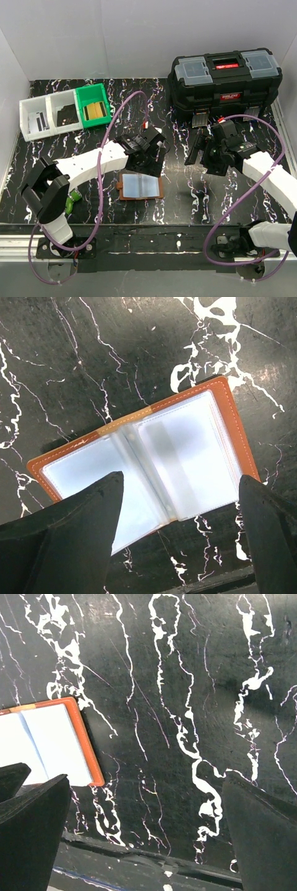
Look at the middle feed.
how much do we shift the wrist sideways to center the fingers on the card holder at (x=192, y=445)
Right by 0.4 inches
Tell me whether the jaws would still fall short of the card holder at (x=192, y=445) once pushed 0.7 inches along their axis.
Options: No | Yes
Yes
